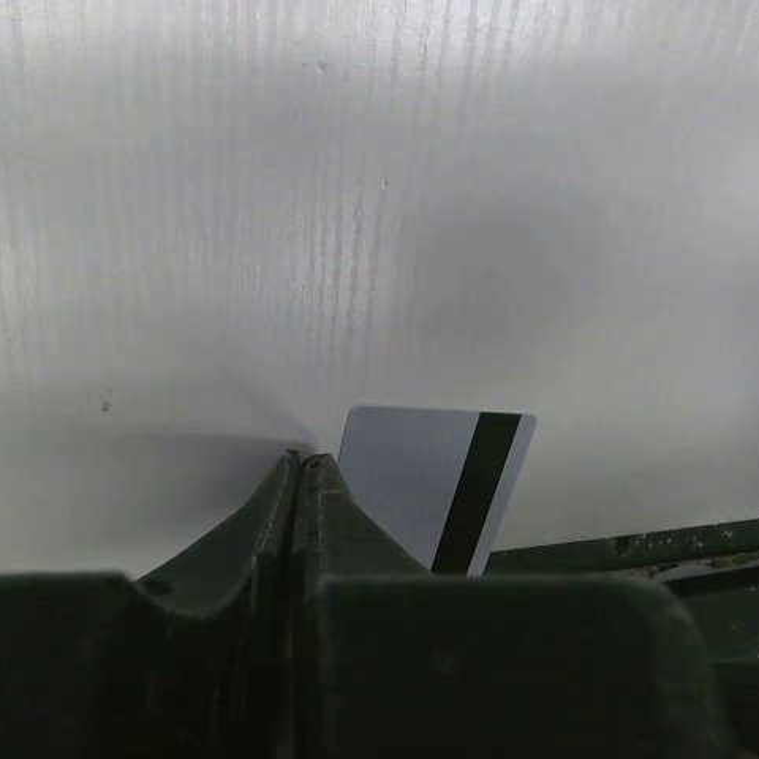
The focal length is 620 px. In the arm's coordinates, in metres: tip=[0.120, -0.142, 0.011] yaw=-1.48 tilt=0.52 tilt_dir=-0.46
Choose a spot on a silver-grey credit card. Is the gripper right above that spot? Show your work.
Silver-grey credit card: pixel (434, 473)
Going straight down, the gripper lands at: (302, 460)
Offset right in the picture ≈ 0.035 m
Offset up in the picture ≈ -0.010 m
Picture right, in the arm's axes = (cos(yaw), sin(yaw)) = (cos(-1.48), sin(-1.48)) = (0.091, -0.996)
Picture up, in the arm's axes = (-sin(yaw), cos(yaw)) = (0.996, 0.091)
Move = offset right × picture right + offset up × picture up = 0.035 × (0.091, -0.996) + (-0.010) × (0.996, 0.091) = (-0.007, -0.036) m
Goal = tip + move = (0.120, -0.142) + (-0.007, -0.036) = (0.113, -0.178) m
Distance to move = √((-0.007)² + (-0.036)²) = 0.037 m
Lined up (within 0.02 m)? 0.037 ≥ 0.02, so no
